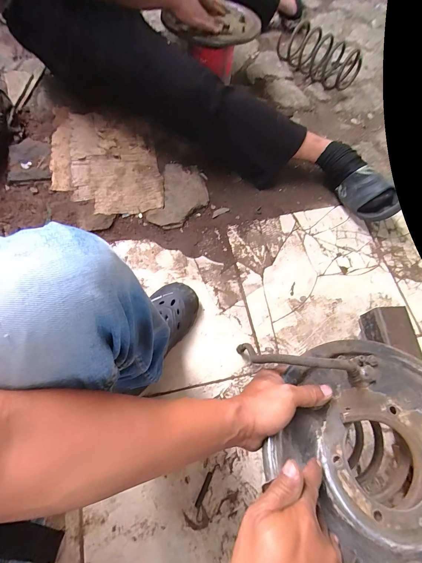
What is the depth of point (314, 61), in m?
0.949
